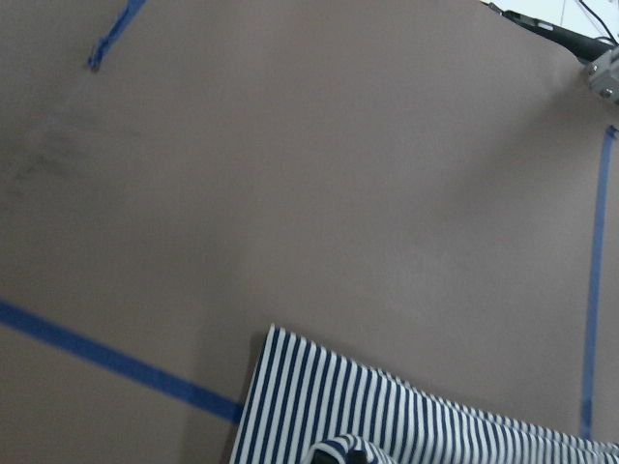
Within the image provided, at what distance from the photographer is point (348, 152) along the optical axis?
1.066ft

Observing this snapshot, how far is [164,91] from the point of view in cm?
29.5

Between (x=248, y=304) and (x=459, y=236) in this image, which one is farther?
(x=459, y=236)

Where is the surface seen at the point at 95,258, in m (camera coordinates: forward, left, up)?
(0.250, 0.119, -0.013)

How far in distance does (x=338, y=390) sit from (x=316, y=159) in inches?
6.01

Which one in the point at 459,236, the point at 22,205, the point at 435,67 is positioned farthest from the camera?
the point at 435,67

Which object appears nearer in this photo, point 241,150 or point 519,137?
point 241,150

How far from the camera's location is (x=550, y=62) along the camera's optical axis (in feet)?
1.41

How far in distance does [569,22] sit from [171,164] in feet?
2.10

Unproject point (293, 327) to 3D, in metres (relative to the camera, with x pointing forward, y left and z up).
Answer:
(0.272, 0.010, -0.056)

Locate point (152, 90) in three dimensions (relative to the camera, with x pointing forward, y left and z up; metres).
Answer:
(0.293, 0.103, 0.094)

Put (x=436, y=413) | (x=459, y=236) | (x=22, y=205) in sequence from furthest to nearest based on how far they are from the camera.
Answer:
(x=459, y=236)
(x=436, y=413)
(x=22, y=205)

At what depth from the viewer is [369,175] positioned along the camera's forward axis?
1.064 feet

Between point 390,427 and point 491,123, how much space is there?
25.9cm

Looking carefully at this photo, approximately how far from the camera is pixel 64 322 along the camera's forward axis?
0.772 feet

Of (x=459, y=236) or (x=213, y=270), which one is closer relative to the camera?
(x=213, y=270)

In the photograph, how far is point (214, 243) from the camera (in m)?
0.27

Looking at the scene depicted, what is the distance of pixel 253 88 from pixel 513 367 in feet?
0.87

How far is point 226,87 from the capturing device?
31.1 cm

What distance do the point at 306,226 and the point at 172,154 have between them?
0.10 m

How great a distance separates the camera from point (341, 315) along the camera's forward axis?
0.28m

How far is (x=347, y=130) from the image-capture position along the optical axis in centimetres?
33.0
